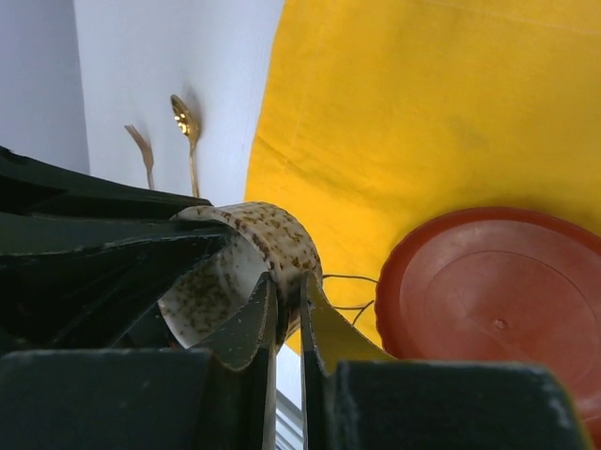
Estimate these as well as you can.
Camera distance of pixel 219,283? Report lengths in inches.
7.1
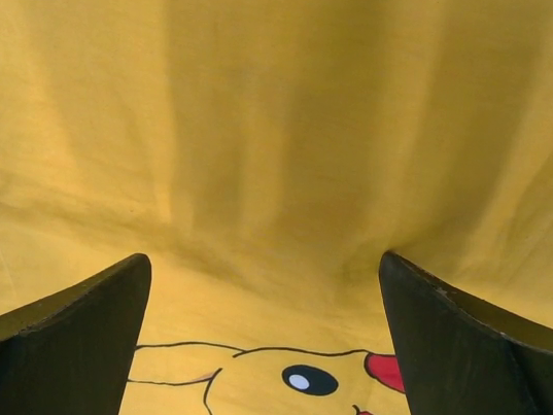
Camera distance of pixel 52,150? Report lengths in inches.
6.2
